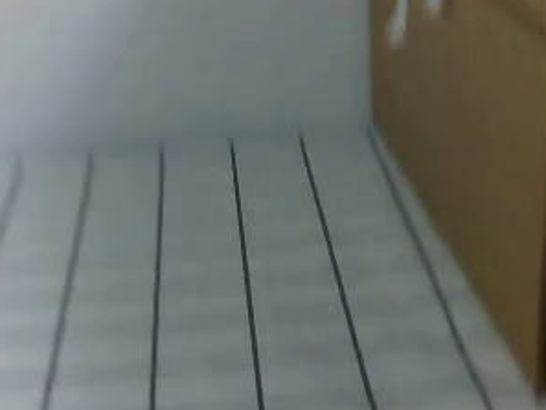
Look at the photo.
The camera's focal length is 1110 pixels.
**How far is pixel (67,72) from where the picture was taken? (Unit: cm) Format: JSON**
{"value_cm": 73.1}

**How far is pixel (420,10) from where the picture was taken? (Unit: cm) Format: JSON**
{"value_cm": 58.0}

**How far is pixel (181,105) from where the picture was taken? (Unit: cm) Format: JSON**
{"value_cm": 74.7}

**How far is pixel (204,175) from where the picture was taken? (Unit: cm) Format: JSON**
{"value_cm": 67.6}

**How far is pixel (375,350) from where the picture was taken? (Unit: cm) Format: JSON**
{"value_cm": 48.3}

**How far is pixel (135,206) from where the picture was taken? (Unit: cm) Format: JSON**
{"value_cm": 63.8}

